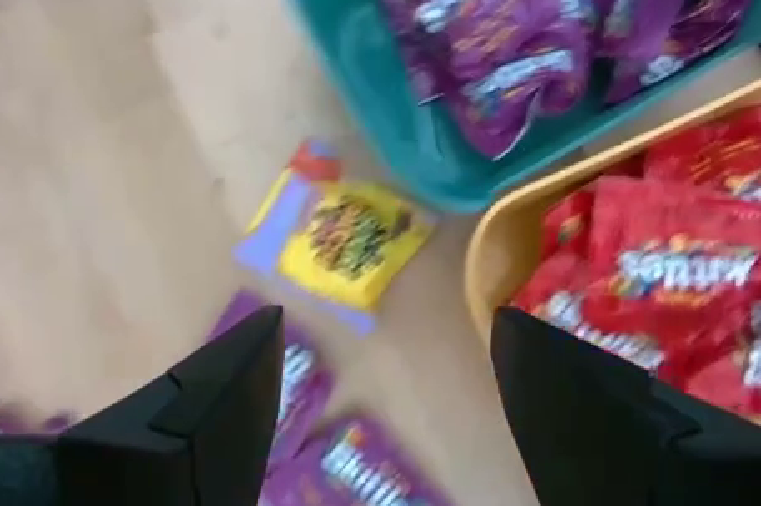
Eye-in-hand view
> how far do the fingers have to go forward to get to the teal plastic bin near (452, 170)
18.1 cm
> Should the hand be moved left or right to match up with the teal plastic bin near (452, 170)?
right
